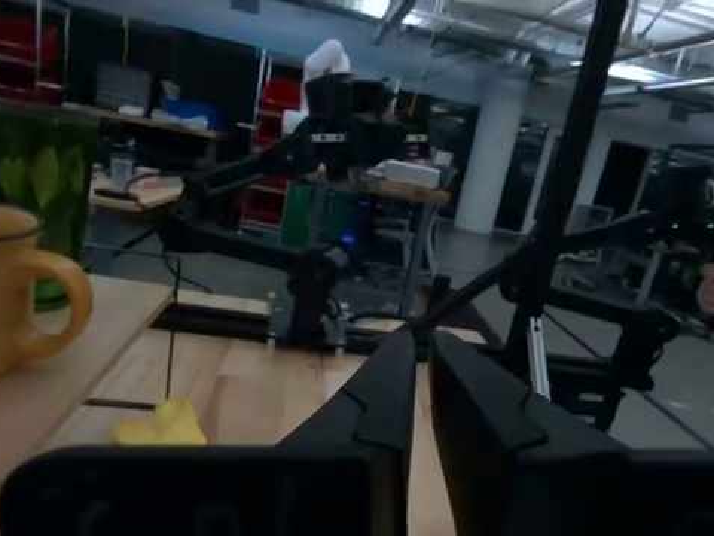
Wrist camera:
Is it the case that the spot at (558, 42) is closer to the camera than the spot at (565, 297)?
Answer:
no
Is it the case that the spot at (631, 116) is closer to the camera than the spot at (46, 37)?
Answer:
no
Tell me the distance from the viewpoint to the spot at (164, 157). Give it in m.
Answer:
roughly 3.67 m
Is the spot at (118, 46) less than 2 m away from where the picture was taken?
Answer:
no
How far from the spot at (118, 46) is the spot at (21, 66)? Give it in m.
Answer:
roughly 0.68 m
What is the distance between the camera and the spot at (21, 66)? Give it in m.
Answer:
roughly 3.68 m
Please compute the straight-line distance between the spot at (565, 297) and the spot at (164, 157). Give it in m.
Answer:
roughly 3.48 m
